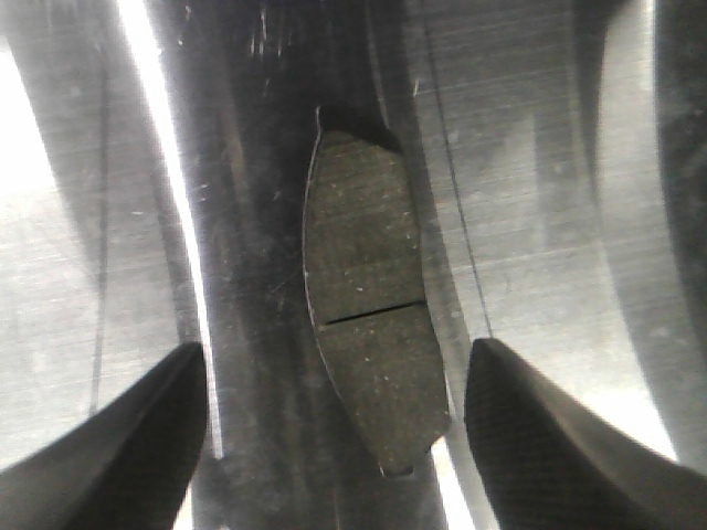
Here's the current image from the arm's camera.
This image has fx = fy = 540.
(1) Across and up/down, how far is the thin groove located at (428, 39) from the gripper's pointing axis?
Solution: 1.1 inches right, then 2.7 inches up
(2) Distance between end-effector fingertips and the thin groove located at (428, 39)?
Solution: 4.2 inches
